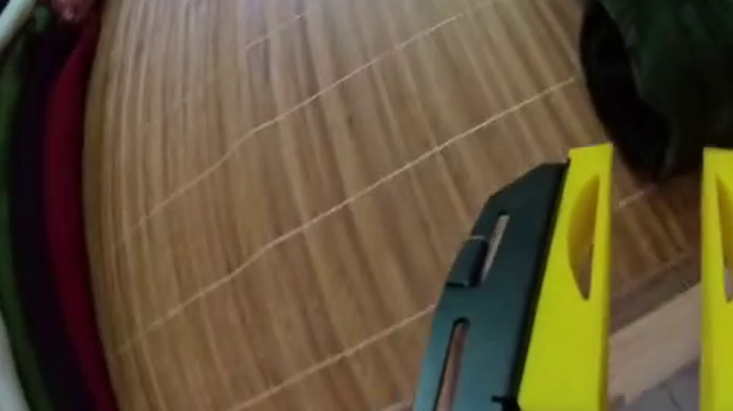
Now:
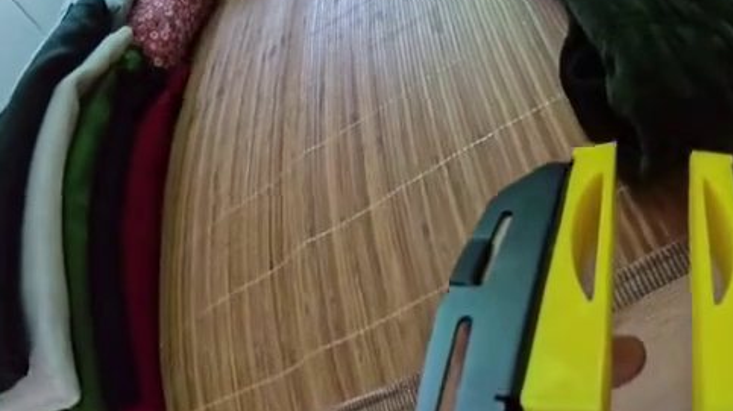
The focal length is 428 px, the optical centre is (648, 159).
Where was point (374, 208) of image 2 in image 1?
[353, 202]
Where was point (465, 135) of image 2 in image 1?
[460, 119]
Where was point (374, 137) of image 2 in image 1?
[342, 114]
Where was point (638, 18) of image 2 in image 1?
[674, 8]
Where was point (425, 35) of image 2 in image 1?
out of view
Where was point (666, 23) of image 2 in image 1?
[704, 17]
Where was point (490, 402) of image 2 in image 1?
on the gripper
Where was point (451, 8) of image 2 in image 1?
out of view
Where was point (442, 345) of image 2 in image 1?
on the gripper
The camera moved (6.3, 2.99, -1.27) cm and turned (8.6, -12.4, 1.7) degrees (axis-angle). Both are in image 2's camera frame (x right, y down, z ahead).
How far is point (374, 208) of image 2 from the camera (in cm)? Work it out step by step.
Same point in image 1: (353, 202)
Lens distortion: too large to triangulate
Depth by eye ≈ 24.9 cm
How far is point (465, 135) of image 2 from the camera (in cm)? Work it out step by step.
Same point in image 1: (460, 119)
Lens distortion: too large to triangulate
Depth by eye ≈ 26.4 cm
